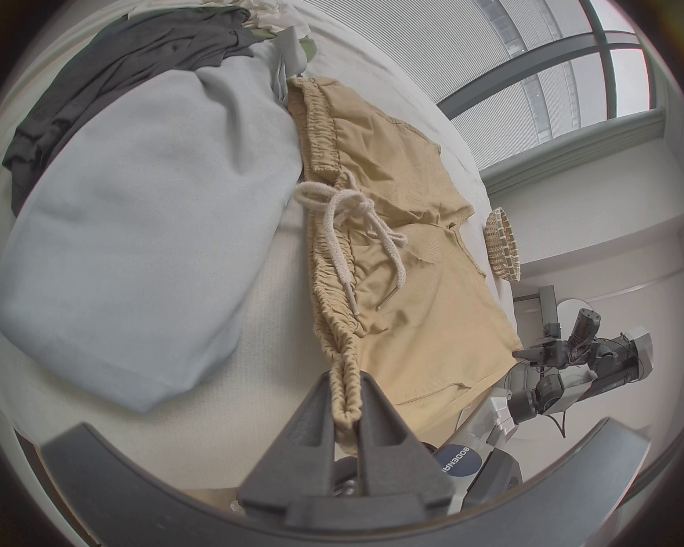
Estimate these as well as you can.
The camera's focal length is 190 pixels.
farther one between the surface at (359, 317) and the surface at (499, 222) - The surface at (499, 222).
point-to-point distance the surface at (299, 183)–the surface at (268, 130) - 0.05 m.
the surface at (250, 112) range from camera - 0.11 m.
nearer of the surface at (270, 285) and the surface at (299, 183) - The surface at (270, 285).
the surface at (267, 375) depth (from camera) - 0.11 m.
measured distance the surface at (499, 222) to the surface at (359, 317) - 0.64 m.
